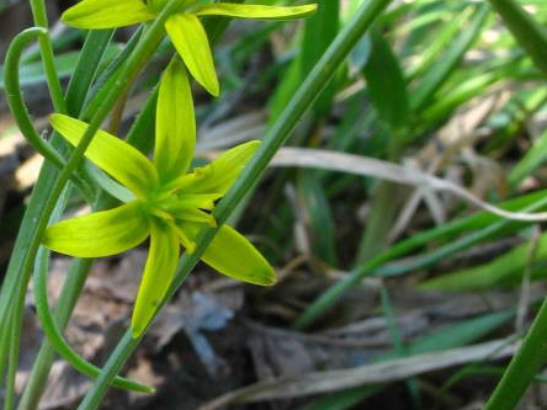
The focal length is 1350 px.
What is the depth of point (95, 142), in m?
0.144
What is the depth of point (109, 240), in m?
0.143
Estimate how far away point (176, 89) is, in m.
0.146
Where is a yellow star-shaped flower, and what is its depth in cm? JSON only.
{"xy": [162, 201], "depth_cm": 14.6}
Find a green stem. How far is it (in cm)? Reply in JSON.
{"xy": [91, 131], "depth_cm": 14.1}
